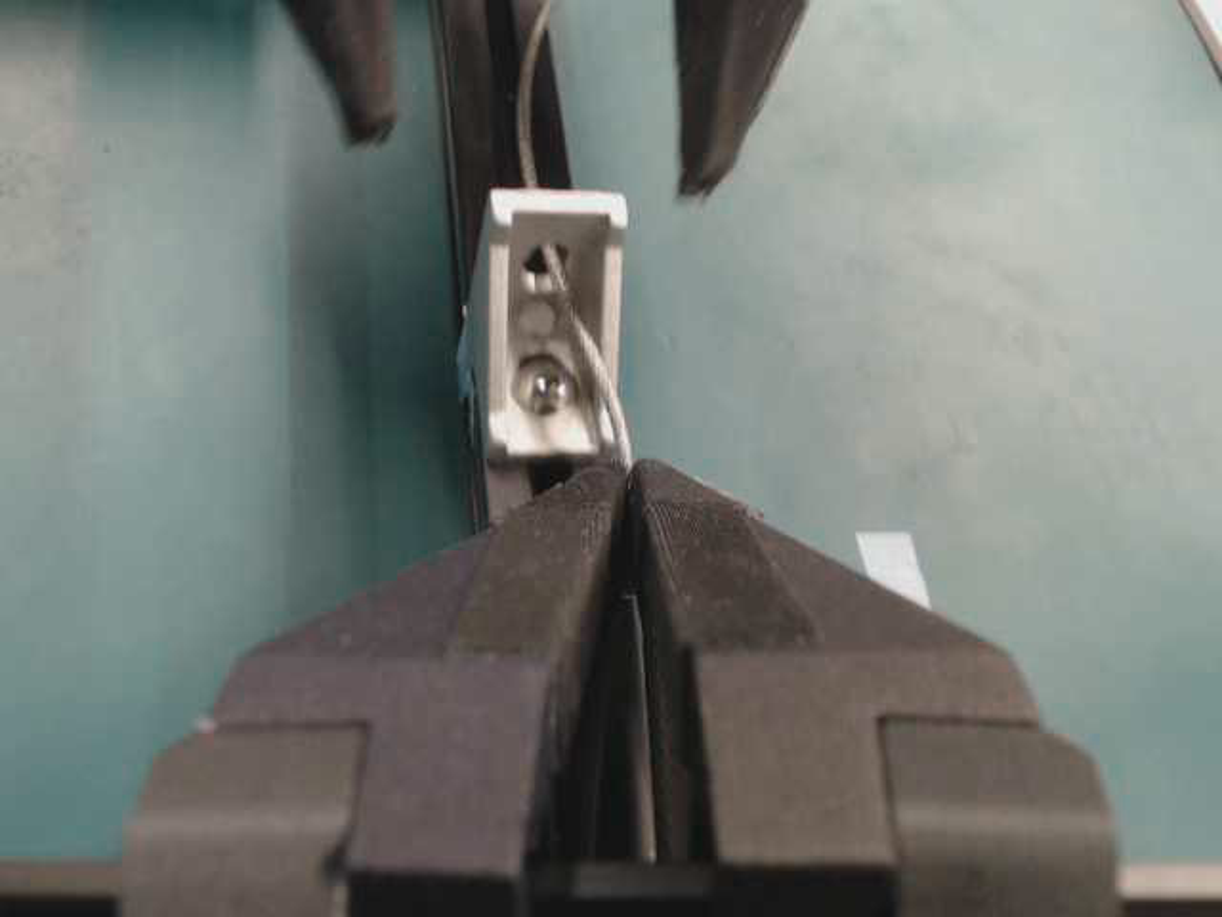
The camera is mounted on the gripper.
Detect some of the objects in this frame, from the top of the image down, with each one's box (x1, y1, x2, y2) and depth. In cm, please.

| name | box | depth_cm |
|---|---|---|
| black metal rail | [432, 0, 571, 527] | 22.5 |
| silver metal bracket | [464, 189, 628, 464] | 17.6 |

